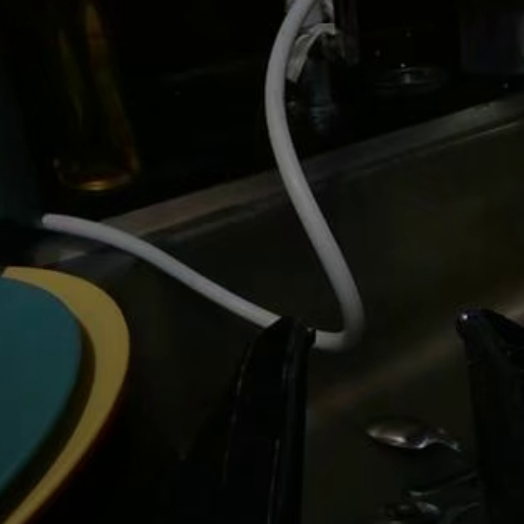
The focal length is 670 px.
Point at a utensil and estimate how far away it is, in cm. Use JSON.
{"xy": [395, 431], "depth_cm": 54.0}
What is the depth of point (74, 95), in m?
0.452
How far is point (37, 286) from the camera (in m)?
0.258
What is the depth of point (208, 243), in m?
0.478
